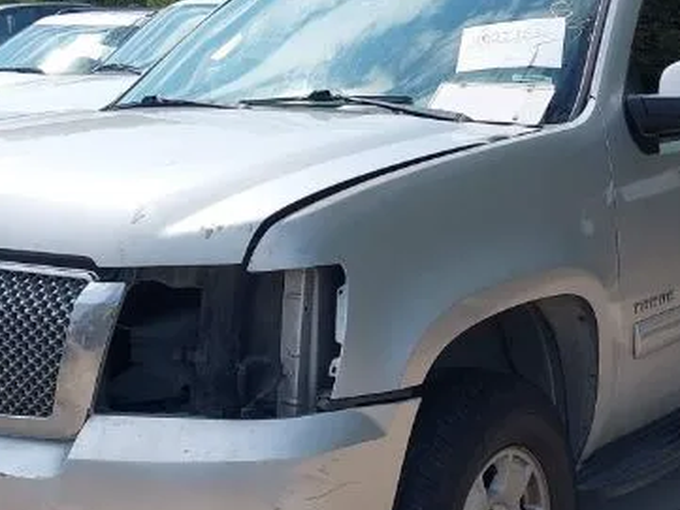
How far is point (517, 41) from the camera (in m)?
3.87
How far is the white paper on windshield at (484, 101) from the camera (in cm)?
371.3
